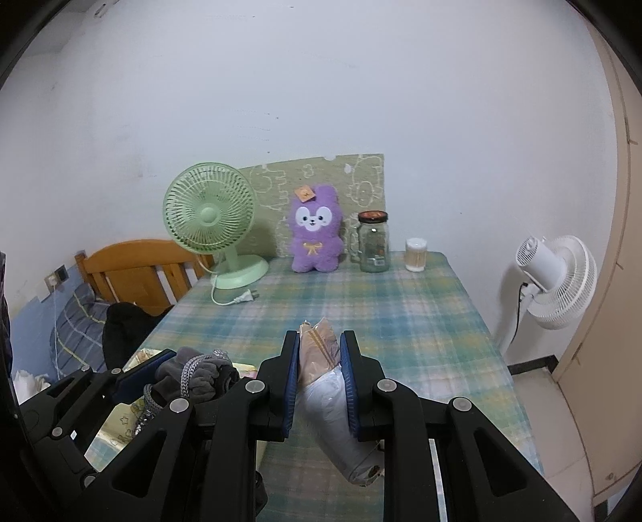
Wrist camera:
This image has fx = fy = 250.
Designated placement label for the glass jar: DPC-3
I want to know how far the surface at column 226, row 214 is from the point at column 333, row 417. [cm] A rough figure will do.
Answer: 49 centimeters
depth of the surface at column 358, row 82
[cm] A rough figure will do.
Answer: 47 centimeters
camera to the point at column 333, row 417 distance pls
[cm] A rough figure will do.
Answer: 9 centimeters
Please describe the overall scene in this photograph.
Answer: A table covered with a checked cloth stands against a white wall, holding a green fan, a purple plush toy, a glass jar with a dark lid and a small white-topped container. Black gripper jaws in the foreground are positioned around a light-coloured wrapped item, with a dark grey fabric item nearby. A wooden chair or headboard is visible on the left, and a white fan stands on the right.
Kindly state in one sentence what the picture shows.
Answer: The picture shows a black gripper reaching over a cloth-covered table on which a fan, a plush toy, a jar and several other items have been placed.
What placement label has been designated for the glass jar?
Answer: DPC-3
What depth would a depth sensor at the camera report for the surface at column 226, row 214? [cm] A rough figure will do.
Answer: 49 centimeters
